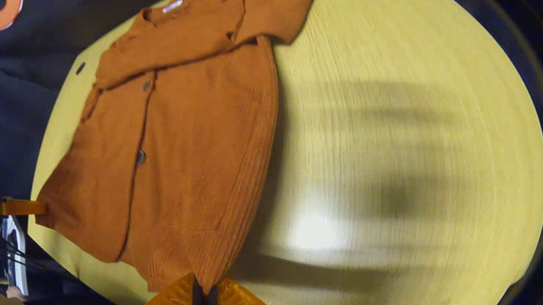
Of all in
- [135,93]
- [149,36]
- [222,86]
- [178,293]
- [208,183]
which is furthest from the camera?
[149,36]

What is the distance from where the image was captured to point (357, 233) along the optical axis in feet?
0.596

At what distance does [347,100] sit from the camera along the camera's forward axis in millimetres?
227

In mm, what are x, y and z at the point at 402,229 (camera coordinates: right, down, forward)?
(118, 68, 169)

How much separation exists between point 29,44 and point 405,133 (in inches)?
40.69

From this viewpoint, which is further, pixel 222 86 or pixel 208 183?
pixel 222 86

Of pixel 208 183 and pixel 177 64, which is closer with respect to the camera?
pixel 208 183

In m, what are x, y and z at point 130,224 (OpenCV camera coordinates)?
(-0.175, 0.104, 0.246)

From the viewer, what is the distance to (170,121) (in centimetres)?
28.2

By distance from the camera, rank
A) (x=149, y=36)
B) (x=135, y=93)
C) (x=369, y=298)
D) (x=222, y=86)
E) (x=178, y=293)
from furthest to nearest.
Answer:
(x=149, y=36) > (x=135, y=93) > (x=222, y=86) > (x=369, y=298) > (x=178, y=293)

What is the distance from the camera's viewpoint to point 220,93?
0.878ft

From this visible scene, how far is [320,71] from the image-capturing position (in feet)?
0.818

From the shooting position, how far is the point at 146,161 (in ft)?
0.891

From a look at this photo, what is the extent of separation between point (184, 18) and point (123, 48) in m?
0.186

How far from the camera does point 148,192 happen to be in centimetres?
25.2

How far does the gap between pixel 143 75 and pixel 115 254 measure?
0.327 metres

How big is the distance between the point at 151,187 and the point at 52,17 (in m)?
0.686

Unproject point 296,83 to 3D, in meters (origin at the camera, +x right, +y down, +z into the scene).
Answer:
(0.032, -0.088, 0.254)

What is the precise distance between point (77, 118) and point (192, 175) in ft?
1.451

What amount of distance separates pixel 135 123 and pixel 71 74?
63.2cm

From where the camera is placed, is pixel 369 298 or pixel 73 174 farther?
pixel 73 174

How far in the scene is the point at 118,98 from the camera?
1.142 feet

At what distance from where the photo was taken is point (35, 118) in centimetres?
64.1
